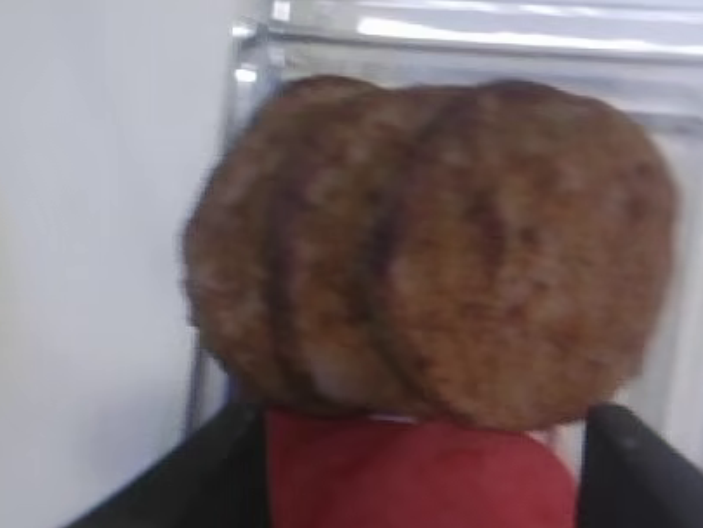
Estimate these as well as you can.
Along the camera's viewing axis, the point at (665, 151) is 9.3 in out.
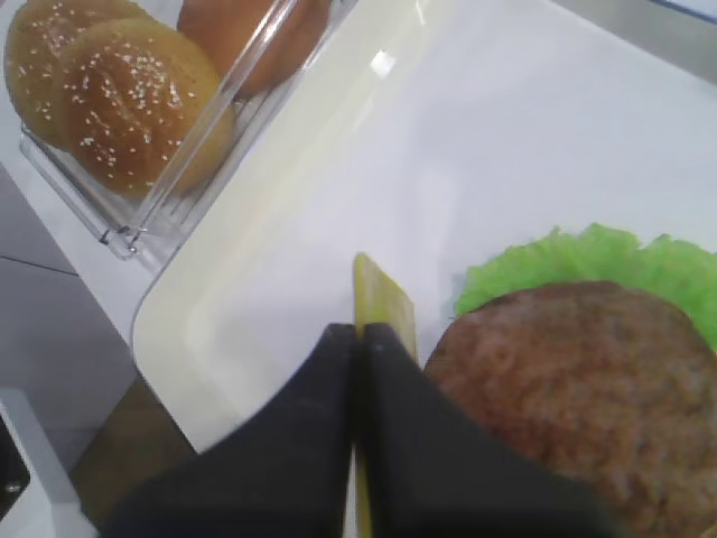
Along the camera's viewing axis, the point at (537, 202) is 8.8 in out.
